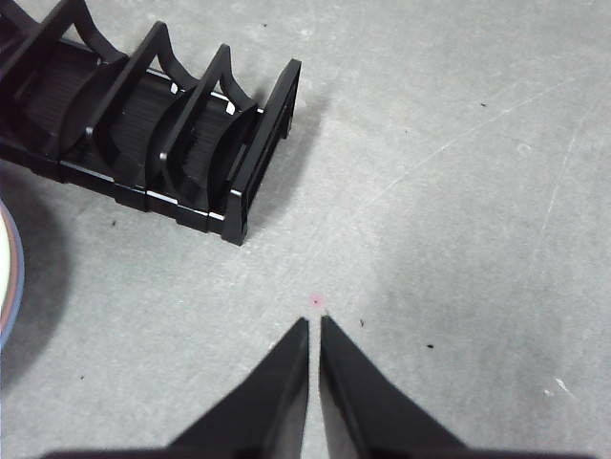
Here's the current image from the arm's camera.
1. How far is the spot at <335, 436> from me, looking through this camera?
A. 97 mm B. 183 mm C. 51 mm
A
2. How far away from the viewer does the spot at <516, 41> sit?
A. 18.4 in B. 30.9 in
A
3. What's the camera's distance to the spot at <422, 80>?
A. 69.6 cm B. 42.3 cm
B
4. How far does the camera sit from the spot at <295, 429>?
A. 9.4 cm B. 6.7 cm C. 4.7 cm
A
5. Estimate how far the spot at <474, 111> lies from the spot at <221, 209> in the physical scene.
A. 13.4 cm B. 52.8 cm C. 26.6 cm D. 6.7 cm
C
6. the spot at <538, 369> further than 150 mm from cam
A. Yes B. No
A
